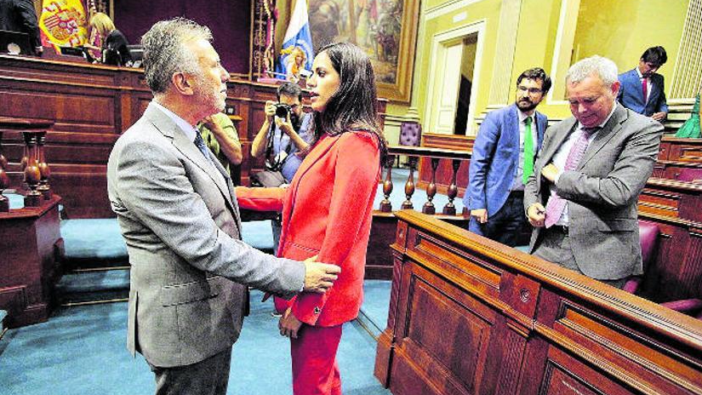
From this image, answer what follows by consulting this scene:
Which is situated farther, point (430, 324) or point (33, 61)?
point (33, 61)

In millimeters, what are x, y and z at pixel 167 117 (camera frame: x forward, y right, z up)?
(971, -466, 204)

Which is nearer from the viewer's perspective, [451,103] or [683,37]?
[683,37]

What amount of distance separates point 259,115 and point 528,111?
3.18m

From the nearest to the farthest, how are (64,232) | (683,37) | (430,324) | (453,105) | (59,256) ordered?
(430,324)
(59,256)
(64,232)
(683,37)
(453,105)

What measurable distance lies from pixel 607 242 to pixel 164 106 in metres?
1.70

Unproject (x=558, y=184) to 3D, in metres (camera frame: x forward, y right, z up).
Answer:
(1.65, 0.88, 0.06)

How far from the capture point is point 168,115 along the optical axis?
0.98 metres

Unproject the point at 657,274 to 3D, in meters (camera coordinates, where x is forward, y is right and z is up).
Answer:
(2.24, 1.77, -0.44)

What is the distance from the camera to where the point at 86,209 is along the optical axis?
383cm

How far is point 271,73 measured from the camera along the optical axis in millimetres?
6469

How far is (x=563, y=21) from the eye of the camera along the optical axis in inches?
247

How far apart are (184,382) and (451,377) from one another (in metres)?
1.09

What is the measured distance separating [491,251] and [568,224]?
478 millimetres

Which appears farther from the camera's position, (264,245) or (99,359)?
(264,245)

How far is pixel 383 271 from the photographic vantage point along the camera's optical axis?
3.41 metres

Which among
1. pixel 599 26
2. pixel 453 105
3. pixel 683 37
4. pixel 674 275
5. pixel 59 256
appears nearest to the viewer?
pixel 674 275

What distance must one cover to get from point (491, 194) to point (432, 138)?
180 inches

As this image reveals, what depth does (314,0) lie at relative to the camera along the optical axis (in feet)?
27.2

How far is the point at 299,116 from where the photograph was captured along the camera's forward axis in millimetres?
2663

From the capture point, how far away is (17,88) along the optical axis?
3664 mm

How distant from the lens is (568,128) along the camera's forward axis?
182cm

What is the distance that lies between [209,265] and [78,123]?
12.8 feet
